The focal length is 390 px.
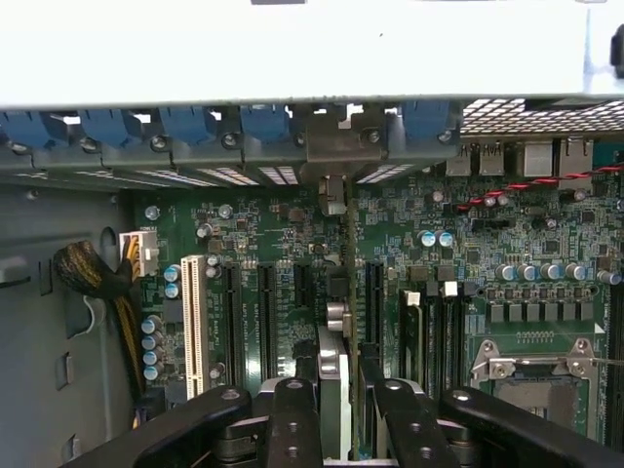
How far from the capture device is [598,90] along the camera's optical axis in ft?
0.227

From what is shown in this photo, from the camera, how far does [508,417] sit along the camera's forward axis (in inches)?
3.60

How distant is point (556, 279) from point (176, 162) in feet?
0.711

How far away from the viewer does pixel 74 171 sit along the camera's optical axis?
0.119 meters

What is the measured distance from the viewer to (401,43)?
67 millimetres

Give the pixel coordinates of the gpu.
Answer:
(350, 292)

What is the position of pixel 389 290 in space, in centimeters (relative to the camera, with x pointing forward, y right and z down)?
(22.1, 4.5, 3.0)

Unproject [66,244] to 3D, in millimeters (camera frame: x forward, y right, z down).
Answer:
(168, -108, 2)

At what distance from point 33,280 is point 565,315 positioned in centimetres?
26.7

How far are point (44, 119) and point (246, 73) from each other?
2.49 inches

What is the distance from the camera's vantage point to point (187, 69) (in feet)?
0.222

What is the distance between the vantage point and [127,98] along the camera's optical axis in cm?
6.8

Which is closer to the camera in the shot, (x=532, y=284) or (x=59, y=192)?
(x=59, y=192)

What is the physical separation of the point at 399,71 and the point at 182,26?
1.53 inches

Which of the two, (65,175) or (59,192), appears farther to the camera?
(59,192)

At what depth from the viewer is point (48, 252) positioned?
0.156m

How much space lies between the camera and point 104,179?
0.148 meters

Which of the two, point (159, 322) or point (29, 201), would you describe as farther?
point (159, 322)
